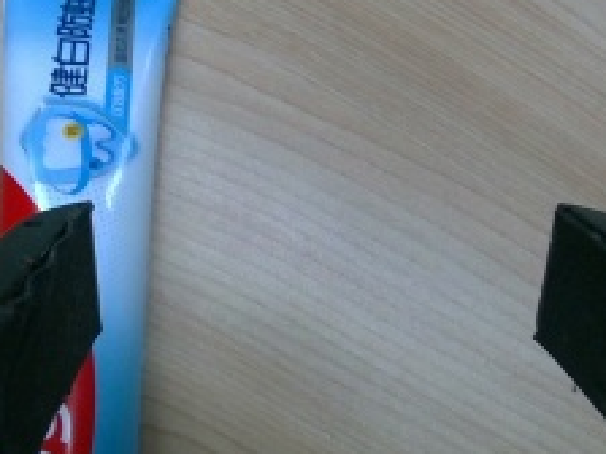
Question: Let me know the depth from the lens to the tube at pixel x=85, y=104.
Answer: 165 mm

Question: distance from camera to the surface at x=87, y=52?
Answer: 172 mm

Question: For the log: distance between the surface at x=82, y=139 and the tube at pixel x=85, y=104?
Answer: 12 mm

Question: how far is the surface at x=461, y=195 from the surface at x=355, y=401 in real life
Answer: 77 mm

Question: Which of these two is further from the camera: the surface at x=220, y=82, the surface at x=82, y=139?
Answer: The surface at x=220, y=82

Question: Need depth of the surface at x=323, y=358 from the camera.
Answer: 185 mm

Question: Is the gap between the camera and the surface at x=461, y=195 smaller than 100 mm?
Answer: No

